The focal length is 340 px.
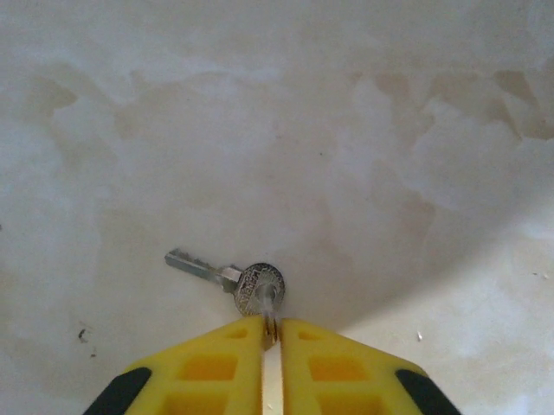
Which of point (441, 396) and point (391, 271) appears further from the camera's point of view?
point (391, 271)

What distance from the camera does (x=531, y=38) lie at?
0.102 metres

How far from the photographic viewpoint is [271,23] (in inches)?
3.87

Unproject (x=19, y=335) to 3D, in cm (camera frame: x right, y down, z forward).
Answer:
(-7.0, 3.5, 9.3)

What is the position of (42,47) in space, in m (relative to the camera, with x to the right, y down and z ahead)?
(-0.065, -0.045, 0.095)

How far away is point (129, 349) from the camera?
9.4 centimetres

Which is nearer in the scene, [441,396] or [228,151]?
[441,396]

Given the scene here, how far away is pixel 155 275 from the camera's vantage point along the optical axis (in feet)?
0.311

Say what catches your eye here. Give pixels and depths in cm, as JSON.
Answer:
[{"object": "table", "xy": [389, 173], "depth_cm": 9.9}, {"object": "key", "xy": [234, 278], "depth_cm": 9.5}]

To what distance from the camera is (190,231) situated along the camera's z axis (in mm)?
96

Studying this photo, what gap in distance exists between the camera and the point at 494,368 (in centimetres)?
9.8

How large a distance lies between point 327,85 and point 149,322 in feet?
0.278

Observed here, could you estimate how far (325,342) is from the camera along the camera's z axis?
7.4 centimetres

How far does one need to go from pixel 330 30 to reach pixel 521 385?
11.8 centimetres

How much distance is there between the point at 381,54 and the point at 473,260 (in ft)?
0.218

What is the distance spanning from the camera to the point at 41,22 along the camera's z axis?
95 millimetres

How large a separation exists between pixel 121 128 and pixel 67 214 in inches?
1.12
